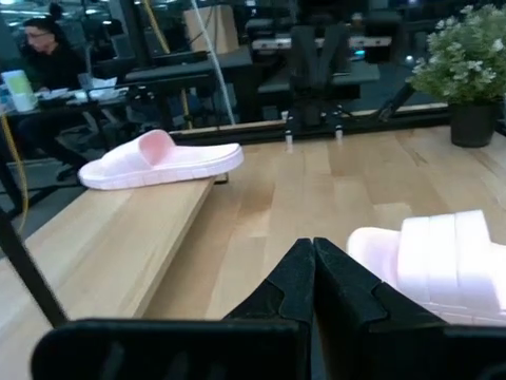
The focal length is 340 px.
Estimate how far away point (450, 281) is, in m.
0.270
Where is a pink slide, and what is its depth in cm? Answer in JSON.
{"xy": [146, 163], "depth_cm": 49.5}
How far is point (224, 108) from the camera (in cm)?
112.5
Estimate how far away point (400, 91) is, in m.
0.736
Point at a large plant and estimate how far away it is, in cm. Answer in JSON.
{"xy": [487, 63], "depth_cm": 51.1}
